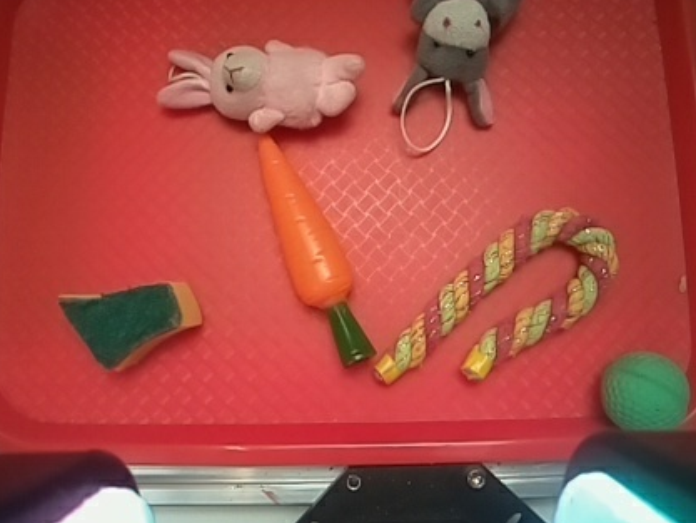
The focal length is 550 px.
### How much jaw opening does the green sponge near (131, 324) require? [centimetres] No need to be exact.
4

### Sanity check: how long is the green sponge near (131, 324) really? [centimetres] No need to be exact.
6

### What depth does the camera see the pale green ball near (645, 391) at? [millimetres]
262

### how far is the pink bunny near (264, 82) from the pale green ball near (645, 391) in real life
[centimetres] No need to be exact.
24

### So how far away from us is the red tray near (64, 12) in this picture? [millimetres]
328

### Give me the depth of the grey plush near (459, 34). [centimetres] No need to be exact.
27

